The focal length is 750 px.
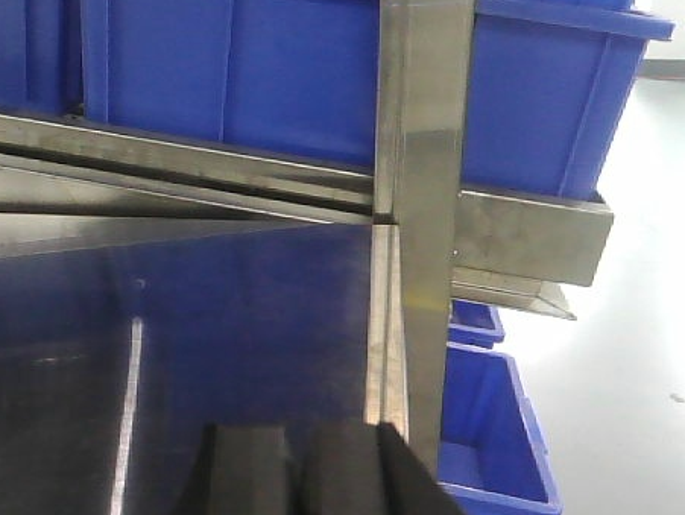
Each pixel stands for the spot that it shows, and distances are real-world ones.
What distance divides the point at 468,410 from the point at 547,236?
85.7 centimetres

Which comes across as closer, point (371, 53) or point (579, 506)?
point (371, 53)

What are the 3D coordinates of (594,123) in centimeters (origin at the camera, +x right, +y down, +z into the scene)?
(18.5, -9.8, 57.0)

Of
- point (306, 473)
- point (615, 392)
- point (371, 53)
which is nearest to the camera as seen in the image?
point (306, 473)

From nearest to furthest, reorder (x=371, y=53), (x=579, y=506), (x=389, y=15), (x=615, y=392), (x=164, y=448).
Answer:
1. (x=164, y=448)
2. (x=389, y=15)
3. (x=371, y=53)
4. (x=579, y=506)
5. (x=615, y=392)

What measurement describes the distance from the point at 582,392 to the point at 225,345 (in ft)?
5.580

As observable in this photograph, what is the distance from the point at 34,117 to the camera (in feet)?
2.036

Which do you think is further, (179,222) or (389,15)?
(179,222)

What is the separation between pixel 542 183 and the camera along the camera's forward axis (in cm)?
58.9

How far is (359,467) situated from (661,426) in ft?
6.335

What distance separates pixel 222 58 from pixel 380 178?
0.163m

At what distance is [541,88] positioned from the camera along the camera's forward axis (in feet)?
1.836

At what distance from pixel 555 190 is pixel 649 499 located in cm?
124.7

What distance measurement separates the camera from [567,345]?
85.14 inches

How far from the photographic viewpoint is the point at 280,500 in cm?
9.3

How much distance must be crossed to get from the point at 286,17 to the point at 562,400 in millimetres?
1561

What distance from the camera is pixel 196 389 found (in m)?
0.377

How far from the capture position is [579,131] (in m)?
0.568

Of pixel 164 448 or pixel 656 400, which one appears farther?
pixel 656 400

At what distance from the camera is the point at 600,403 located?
6.282 ft

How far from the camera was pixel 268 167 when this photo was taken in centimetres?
60.0

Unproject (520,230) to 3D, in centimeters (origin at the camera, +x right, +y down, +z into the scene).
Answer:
(13.5, -2.1, 58.5)

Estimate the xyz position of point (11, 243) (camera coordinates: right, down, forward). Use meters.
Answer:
(-0.252, -0.011, 0.560)
